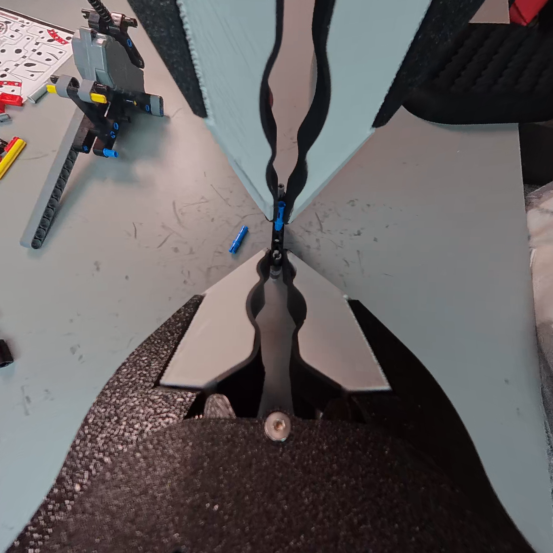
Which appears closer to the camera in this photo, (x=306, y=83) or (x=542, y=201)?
(x=542, y=201)

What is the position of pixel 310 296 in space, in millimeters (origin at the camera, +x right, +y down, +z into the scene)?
(14, 8, 97)

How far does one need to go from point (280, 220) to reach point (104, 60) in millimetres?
172

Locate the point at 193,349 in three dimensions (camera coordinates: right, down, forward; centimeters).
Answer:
(-2.6, 2.3, 7.3)

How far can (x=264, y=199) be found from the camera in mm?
111

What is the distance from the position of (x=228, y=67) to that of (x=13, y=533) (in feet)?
0.759

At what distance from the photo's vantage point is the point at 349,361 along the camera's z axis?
0.071m

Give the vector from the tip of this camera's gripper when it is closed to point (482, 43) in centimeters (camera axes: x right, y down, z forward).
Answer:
(21.5, -22.9, 8.9)

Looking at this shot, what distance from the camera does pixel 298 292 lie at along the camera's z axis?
0.325 feet

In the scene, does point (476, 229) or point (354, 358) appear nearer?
point (354, 358)

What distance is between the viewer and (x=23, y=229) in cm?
17.0

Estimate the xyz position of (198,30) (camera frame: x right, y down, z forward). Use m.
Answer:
(-0.020, -0.064, 0.060)

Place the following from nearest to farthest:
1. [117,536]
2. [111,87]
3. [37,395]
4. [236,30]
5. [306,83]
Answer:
[117,536] → [236,30] → [37,395] → [111,87] → [306,83]

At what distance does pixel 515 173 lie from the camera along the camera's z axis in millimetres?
212

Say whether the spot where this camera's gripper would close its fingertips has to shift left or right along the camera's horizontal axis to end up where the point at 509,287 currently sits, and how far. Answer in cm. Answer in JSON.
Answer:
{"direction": "right", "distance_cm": 17.6}

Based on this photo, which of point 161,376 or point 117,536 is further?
point 161,376

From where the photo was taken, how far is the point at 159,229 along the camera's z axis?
0.177 m

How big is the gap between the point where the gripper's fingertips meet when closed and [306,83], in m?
0.203

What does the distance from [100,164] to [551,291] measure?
348mm

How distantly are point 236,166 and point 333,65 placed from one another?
4.8cm

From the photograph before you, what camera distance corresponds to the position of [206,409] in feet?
0.189

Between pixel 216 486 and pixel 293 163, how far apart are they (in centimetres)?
21.4

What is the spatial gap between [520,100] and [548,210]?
0.121 meters

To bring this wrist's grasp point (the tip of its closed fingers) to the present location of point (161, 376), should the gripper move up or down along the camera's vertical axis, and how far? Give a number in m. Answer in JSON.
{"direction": "down", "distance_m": 0.043}

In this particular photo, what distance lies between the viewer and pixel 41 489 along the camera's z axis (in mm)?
124

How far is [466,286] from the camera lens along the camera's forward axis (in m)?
0.175

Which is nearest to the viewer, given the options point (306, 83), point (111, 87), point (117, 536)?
point (117, 536)
